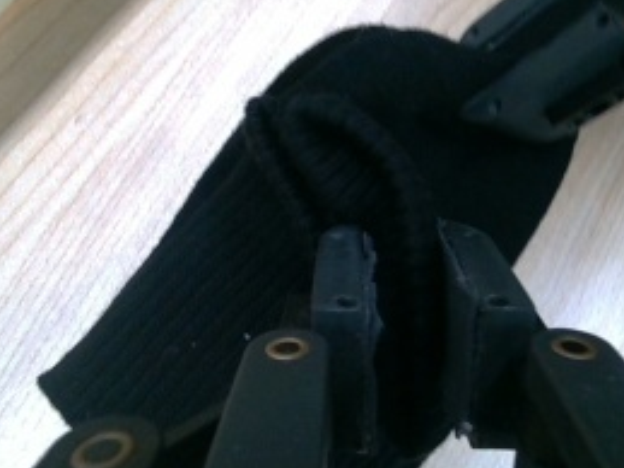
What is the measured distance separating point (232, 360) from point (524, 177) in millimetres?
80

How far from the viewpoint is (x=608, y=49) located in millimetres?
101

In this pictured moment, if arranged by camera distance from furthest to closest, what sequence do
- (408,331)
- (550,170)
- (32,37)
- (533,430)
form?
(32,37)
(550,170)
(408,331)
(533,430)

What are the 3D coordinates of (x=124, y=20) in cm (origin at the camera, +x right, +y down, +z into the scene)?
(-5.2, -6.0, 15.0)

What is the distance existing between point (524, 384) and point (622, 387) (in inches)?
0.56

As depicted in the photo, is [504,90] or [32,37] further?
[32,37]

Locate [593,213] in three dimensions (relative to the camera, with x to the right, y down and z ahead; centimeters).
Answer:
(8.6, -0.6, 15.3)

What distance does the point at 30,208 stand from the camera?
0.140 metres

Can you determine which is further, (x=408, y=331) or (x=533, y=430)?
(x=408, y=331)

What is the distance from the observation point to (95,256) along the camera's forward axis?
139mm

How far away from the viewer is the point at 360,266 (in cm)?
8.7

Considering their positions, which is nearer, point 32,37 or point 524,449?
point 524,449

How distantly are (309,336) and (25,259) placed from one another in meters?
0.099

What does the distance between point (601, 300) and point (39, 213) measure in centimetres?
15.8

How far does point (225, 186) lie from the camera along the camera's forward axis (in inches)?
4.44

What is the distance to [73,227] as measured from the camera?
5.50 inches

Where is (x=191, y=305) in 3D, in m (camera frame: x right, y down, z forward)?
(-0.023, 0.013, 0.101)

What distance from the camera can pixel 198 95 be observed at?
148 mm

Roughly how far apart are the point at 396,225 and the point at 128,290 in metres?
0.053

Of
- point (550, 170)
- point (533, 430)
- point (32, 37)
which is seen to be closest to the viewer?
point (533, 430)

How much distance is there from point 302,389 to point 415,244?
4.0 cm

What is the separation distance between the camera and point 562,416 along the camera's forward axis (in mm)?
57

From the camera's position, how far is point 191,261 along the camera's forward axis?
10.3 centimetres
